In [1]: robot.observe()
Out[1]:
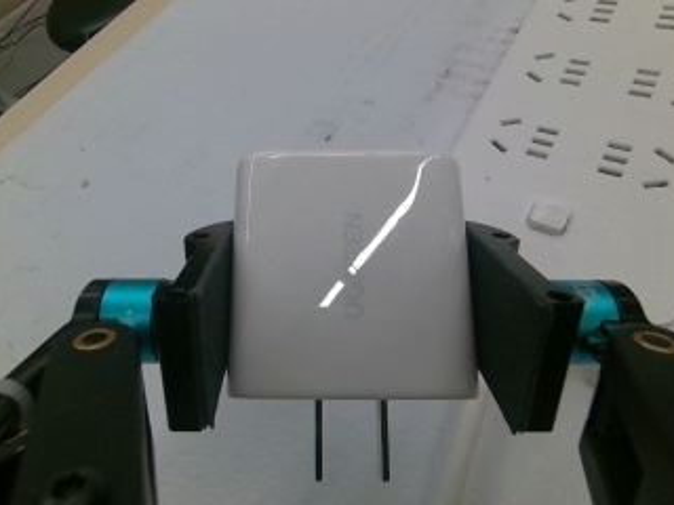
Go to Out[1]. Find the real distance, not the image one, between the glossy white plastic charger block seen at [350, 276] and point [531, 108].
15.1 cm.
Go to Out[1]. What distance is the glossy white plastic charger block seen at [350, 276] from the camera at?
7.7 cm.
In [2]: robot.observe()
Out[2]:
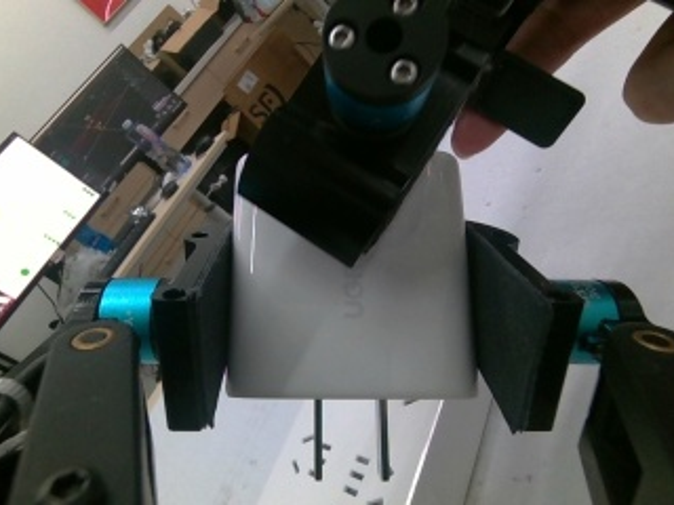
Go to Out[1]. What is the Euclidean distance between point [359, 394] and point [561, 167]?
13.8 cm.
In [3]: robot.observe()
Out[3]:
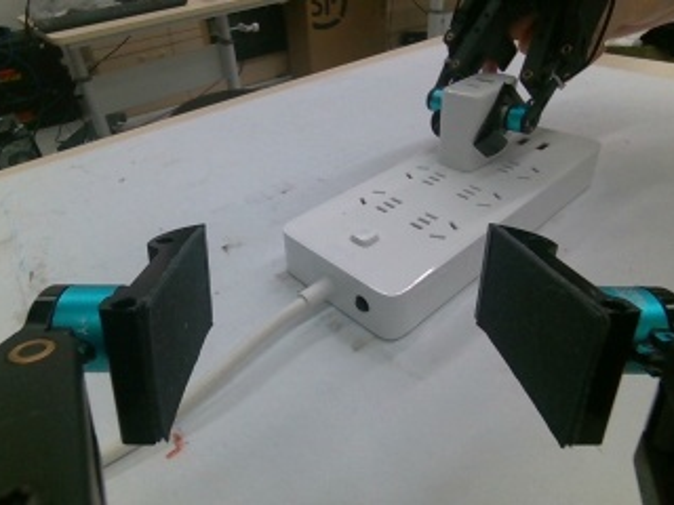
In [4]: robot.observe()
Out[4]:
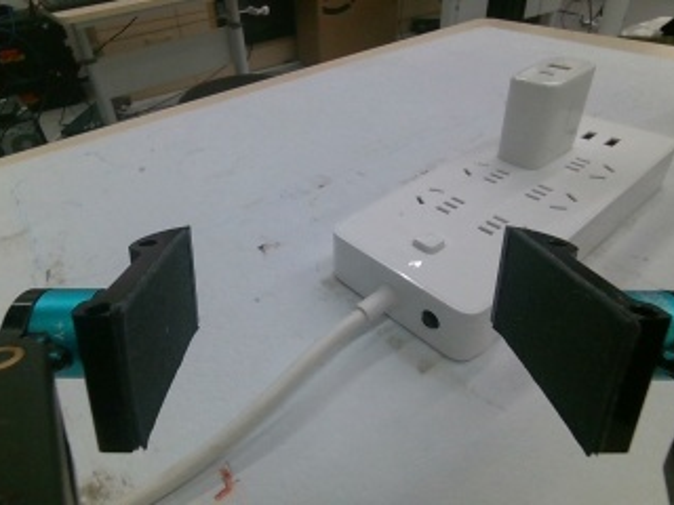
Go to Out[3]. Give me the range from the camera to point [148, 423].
7.6 cm.
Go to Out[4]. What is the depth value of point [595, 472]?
16.2 cm.
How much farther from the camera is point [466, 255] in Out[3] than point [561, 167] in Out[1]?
6.3 cm.
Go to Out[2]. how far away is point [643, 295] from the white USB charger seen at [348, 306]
15.9 cm.
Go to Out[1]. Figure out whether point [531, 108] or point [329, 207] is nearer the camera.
Point [329, 207].
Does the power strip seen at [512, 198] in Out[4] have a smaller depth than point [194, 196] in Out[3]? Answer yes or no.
Yes.
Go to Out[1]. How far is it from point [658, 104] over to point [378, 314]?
17.0 cm.
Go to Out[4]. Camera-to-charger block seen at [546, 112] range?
24.9 cm.
